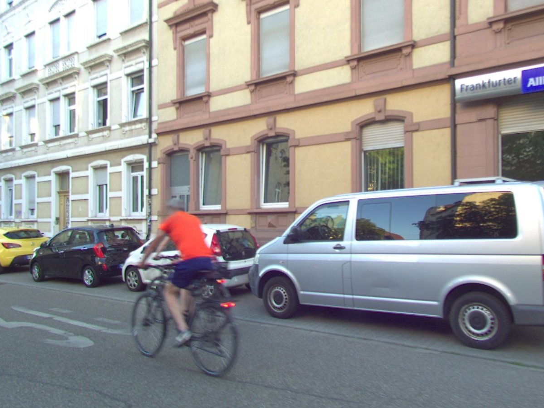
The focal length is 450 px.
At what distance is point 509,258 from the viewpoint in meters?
5.10

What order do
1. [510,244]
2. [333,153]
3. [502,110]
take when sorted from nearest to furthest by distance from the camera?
[510,244], [502,110], [333,153]

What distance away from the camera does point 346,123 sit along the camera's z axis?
11.7 metres

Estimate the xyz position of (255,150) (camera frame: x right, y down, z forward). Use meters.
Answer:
(-0.51, -1.54, 13.50)

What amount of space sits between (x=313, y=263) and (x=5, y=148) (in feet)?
75.9

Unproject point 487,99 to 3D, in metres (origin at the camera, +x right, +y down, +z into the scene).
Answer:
(4.55, -2.14, 9.54)

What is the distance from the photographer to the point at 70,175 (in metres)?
19.8

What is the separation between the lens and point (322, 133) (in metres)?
12.1

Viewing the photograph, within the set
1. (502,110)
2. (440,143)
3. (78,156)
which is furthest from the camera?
(78,156)

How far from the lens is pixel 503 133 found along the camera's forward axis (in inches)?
373

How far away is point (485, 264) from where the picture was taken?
524 cm

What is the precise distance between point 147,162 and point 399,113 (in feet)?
31.4

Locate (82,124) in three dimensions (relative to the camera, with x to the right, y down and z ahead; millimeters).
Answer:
(-8107, -3326, 19332)

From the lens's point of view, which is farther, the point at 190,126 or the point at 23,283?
the point at 190,126

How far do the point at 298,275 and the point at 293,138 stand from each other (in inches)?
254

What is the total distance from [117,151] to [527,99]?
14.1 m

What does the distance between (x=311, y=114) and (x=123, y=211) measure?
29.2 feet

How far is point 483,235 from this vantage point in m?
5.34

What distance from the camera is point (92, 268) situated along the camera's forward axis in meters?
10.8

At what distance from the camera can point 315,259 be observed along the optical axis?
6.65m

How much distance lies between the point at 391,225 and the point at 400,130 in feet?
18.4

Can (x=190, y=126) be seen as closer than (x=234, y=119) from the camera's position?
No
